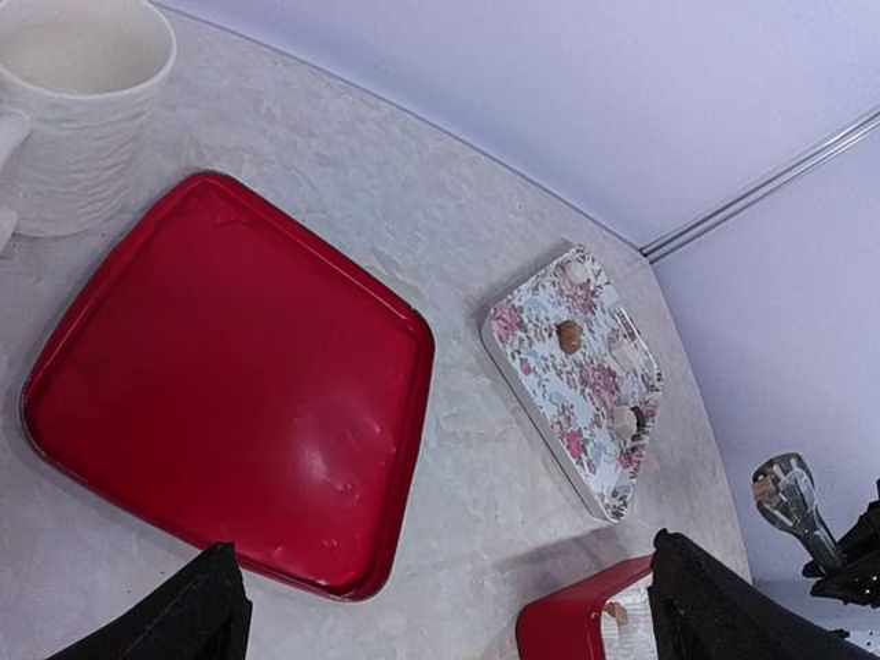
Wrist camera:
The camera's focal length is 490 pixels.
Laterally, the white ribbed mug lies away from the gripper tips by eighteen centimetres to the left.
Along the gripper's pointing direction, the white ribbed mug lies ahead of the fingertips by fifteen centimetres.
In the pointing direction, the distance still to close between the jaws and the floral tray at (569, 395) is twenty-nine centimetres.
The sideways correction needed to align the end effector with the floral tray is twelve centimetres to the right.
